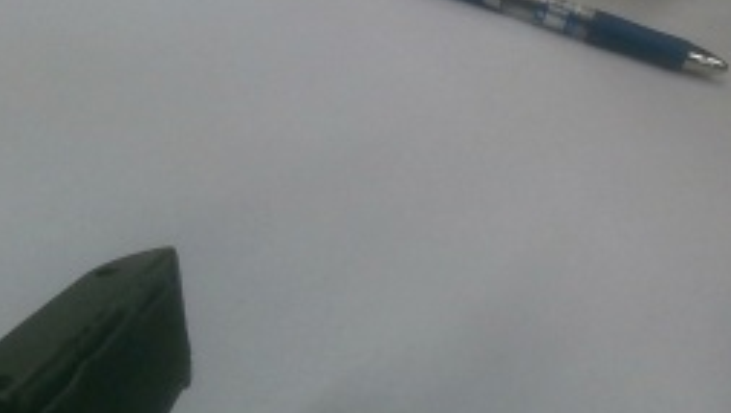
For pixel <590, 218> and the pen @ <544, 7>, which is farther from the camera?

pen @ <544, 7>

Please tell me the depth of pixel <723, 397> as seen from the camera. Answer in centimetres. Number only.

14.7

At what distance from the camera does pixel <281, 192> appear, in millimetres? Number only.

180

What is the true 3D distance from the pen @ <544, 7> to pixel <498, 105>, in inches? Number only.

2.3

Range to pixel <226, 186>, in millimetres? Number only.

179

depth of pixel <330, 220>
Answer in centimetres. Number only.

17.4

